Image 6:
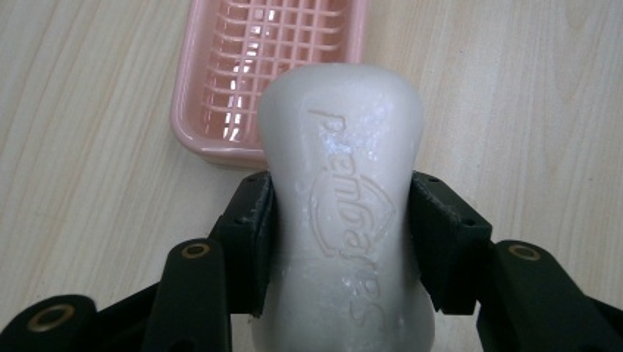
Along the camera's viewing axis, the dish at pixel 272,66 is 166 millimeters out.
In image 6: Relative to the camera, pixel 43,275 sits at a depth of 169 millimeters.
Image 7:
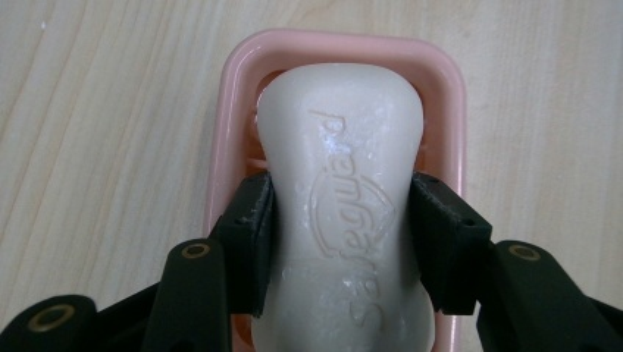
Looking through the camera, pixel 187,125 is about 138 millimeters away.
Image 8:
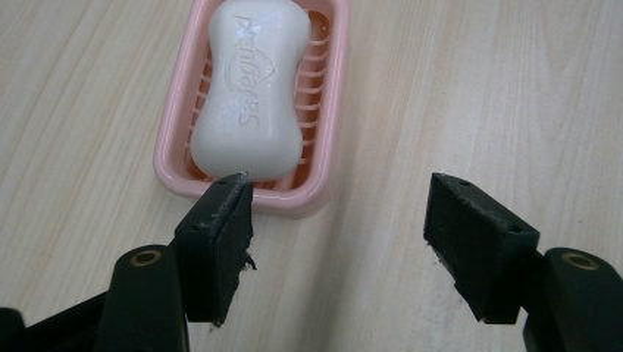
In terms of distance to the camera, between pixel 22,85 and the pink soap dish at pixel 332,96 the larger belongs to pixel 22,85.
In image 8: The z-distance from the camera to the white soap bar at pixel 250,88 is 138 millimeters.
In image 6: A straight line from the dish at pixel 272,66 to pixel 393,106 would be 107 millimeters long.
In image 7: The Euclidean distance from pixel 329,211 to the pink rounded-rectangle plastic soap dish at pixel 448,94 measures 68 millimeters.
